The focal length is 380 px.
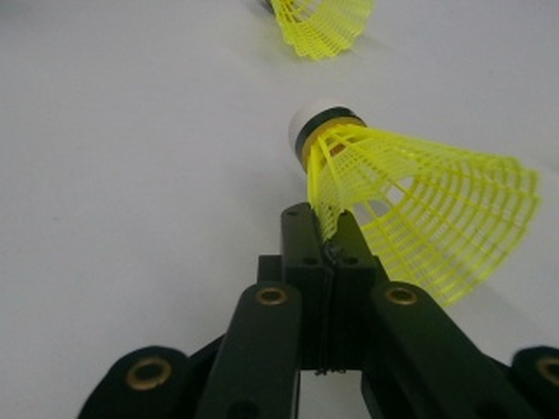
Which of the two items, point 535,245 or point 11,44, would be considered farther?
point 11,44

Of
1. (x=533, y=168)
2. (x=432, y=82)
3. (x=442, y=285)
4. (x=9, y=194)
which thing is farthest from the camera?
(x=432, y=82)

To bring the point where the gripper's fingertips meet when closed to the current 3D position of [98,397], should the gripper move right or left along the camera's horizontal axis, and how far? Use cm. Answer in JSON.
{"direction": "left", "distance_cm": 3.4}

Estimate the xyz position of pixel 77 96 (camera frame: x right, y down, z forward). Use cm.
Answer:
(-9.9, -5.5, 18.6)

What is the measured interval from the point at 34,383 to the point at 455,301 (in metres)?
0.131

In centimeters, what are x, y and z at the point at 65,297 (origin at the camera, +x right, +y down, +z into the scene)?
(-7.1, 2.9, 12.6)

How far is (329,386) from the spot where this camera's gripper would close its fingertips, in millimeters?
49

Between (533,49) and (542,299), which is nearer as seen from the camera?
(542,299)

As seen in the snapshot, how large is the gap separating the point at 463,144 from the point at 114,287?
17.6 centimetres

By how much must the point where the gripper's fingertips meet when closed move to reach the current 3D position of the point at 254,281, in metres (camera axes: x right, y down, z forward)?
(-0.019, 0.020, 0.025)

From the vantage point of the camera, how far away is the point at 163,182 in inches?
6.28

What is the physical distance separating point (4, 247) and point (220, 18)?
186 mm

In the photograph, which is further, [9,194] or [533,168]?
[533,168]

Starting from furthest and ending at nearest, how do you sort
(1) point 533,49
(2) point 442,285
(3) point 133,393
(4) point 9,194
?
(1) point 533,49, (4) point 9,194, (2) point 442,285, (3) point 133,393

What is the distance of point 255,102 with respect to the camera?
19.7 cm

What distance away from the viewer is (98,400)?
50mm

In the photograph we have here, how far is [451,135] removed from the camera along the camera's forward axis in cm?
19.8

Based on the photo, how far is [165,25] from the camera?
0.764 feet

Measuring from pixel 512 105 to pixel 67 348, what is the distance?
250mm

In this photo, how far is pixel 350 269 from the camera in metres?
0.076

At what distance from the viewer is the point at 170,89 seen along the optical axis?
19.6 centimetres

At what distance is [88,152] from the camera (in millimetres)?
165

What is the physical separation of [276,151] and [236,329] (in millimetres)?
124

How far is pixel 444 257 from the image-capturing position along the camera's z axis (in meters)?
0.131

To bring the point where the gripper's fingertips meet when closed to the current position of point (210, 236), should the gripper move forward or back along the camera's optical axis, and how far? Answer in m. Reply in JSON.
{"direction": "forward", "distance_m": 0.034}

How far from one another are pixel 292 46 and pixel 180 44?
0.218 ft

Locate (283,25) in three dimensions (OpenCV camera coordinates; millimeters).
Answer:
(3, -114, 234)
